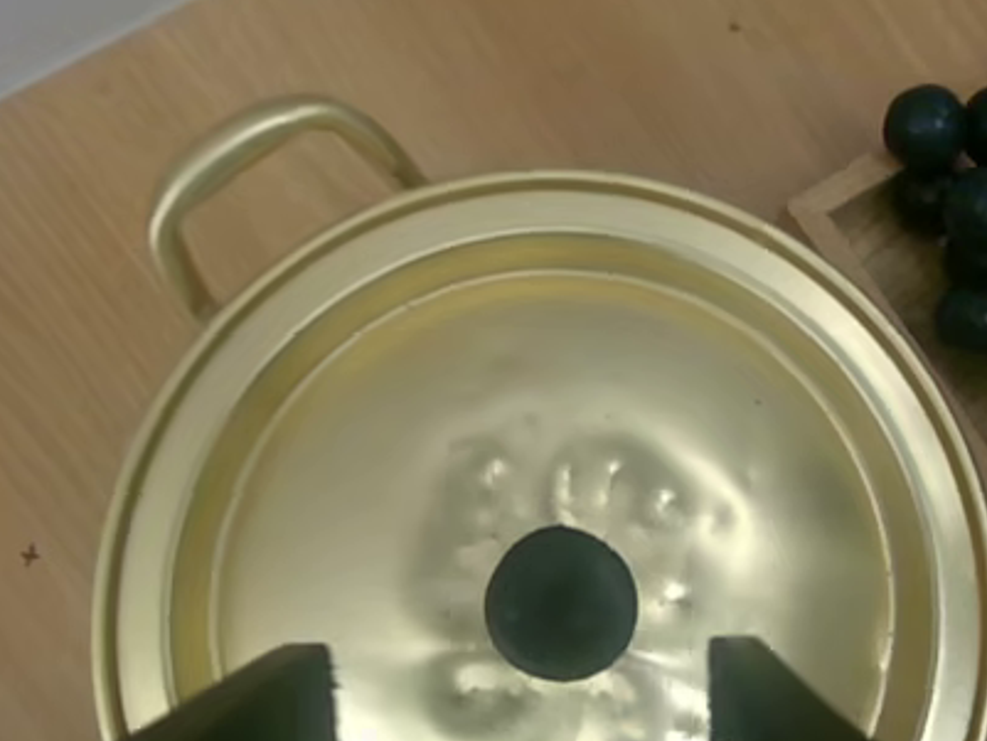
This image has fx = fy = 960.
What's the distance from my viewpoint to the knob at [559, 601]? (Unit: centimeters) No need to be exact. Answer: Roughly 16 cm.
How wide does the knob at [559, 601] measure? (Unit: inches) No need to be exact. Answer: Roughly 1 in.
